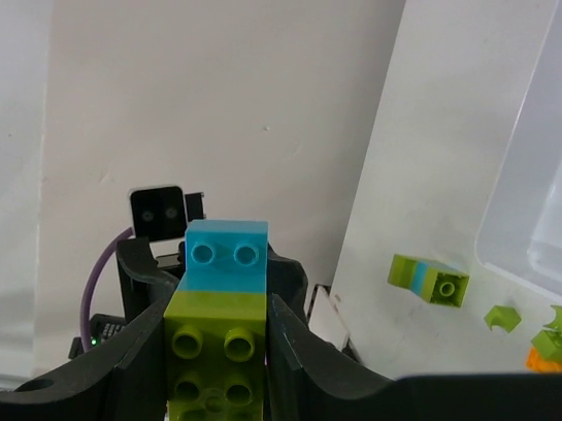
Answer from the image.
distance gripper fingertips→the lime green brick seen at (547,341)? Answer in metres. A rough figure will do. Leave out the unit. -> 0.24
